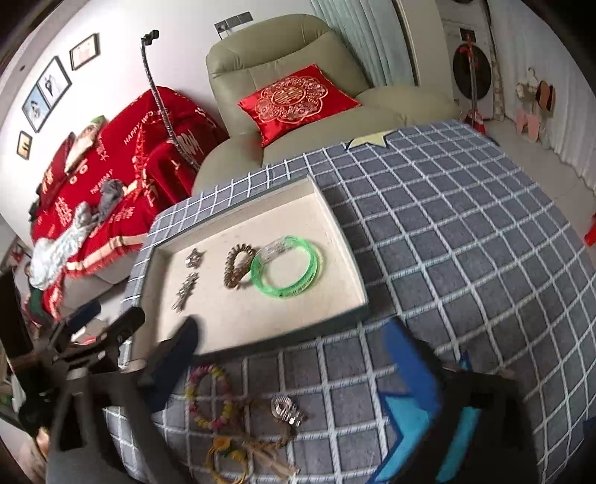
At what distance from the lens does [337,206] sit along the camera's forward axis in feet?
0.982

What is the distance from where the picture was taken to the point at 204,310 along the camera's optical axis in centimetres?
26.5

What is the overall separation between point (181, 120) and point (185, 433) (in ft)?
4.803

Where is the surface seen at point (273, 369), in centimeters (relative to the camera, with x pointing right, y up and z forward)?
(-1.8, -10.9, 19.7)

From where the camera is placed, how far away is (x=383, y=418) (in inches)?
5.42

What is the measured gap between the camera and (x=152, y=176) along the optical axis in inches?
30.47

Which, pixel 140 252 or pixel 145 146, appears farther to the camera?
pixel 145 146

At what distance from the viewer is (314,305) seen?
223 millimetres

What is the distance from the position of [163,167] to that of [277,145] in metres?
0.468

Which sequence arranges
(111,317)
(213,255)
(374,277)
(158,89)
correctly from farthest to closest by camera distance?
(111,317) → (158,89) → (213,255) → (374,277)

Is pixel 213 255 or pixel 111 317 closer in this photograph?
pixel 213 255

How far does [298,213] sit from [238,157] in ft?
1.671

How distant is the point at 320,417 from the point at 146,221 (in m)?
1.077

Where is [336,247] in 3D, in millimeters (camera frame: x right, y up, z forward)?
(51, 8, 257)

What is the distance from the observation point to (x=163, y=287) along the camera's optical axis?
0.323 meters

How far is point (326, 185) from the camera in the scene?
334 millimetres

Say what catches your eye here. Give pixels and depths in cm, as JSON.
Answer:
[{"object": "checked worktop", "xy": [447, 261], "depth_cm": 19.6}]

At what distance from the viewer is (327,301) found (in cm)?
22.0
